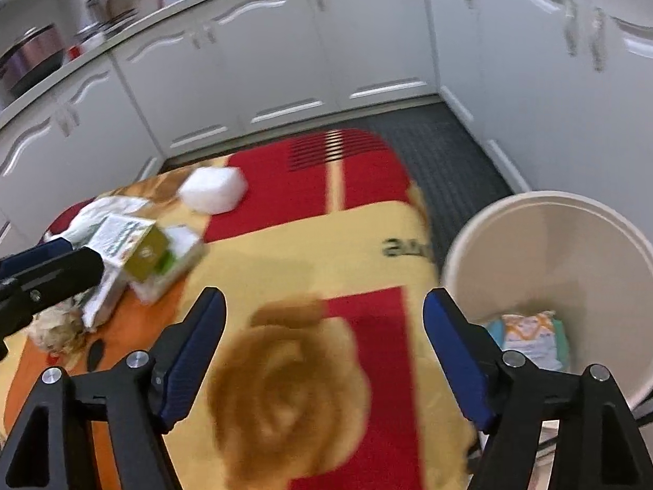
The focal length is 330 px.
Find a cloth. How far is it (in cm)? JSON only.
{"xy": [317, 257], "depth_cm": 24.8}
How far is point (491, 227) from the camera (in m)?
0.32
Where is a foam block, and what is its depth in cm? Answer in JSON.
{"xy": [213, 188], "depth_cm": 30.4}
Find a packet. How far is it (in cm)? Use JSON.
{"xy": [530, 339], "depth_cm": 35.9}
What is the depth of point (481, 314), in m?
0.41
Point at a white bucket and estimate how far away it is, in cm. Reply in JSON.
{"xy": [580, 225], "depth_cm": 29.8}
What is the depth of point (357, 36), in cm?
117.5
